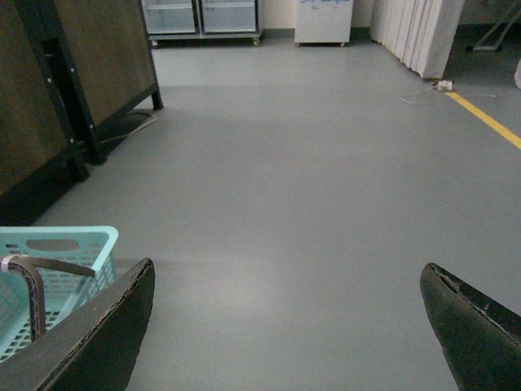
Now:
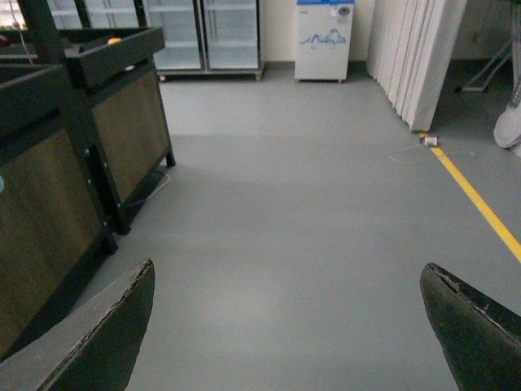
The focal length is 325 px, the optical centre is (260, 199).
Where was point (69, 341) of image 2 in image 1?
on the gripper
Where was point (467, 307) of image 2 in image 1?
on the gripper
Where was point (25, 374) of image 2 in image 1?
on the gripper
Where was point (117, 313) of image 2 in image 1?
on the gripper
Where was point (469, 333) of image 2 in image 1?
on the gripper
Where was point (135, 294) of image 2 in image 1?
on the gripper
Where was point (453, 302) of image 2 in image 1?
on the gripper
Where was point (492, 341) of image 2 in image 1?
on the gripper
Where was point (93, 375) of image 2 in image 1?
on the gripper
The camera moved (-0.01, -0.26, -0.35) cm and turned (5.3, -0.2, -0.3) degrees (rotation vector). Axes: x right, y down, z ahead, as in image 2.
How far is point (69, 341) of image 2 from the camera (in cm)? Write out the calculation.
Match in image 1: it moves with the camera, so can't triangulate
Depth by eye ~ 6.5 cm
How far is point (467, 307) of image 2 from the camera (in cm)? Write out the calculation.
Match in image 1: it moves with the camera, so can't triangulate
Depth by eye ~ 7.9 cm
